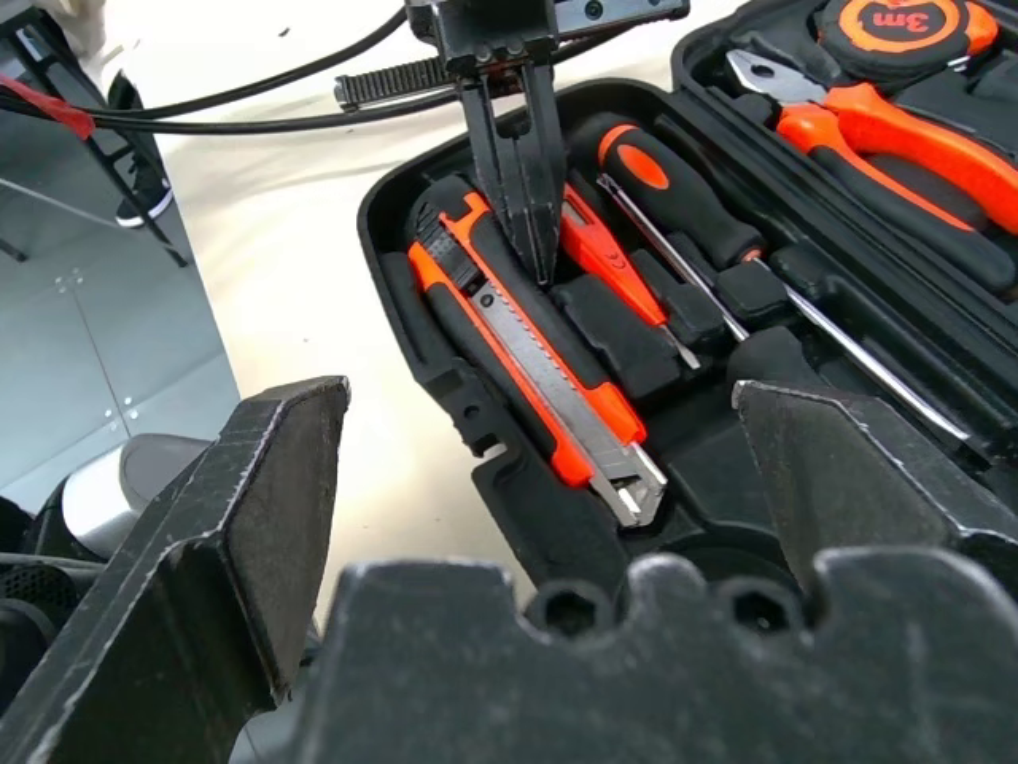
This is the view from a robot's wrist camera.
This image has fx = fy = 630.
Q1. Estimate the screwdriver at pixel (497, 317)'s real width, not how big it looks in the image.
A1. 1.2 in

